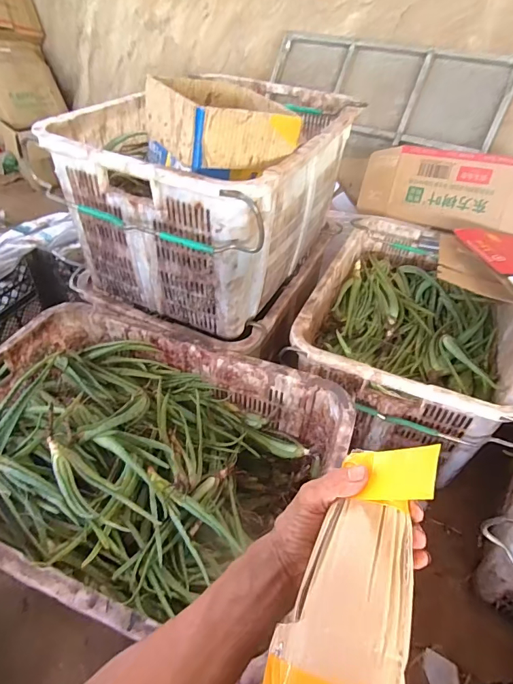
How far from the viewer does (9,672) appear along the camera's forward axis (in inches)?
26.48

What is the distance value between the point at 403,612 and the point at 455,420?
589 millimetres

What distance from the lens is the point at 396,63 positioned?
130.9 centimetres

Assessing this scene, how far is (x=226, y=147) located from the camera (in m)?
0.63

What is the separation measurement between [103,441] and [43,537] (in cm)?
16.1

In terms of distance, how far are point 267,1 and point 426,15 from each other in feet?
1.94

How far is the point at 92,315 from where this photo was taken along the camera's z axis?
0.85 metres

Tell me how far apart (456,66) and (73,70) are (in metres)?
1.82

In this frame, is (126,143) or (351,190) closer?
(126,143)

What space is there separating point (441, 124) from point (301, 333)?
0.97m

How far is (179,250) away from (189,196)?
113 mm

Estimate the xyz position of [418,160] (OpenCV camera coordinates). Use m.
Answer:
(0.455, -0.512, 1.143)

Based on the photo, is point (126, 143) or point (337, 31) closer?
point (126, 143)

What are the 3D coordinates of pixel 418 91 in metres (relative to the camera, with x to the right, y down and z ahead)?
(0.518, -0.804, 1.302)

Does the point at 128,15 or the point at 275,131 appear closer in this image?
the point at 275,131

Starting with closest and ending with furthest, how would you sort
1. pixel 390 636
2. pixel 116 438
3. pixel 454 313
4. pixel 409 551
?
1. pixel 390 636
2. pixel 409 551
3. pixel 116 438
4. pixel 454 313

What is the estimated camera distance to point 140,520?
0.64 metres

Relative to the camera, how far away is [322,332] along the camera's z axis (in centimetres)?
103.5

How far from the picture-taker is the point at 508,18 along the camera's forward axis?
118.5 centimetres

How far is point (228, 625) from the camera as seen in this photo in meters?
0.32

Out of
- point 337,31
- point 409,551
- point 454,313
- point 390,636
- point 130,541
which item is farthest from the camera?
point 337,31

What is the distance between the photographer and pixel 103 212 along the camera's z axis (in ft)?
2.28

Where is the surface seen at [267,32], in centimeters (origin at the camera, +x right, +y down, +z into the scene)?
(3.9, -114.3, 150.0)
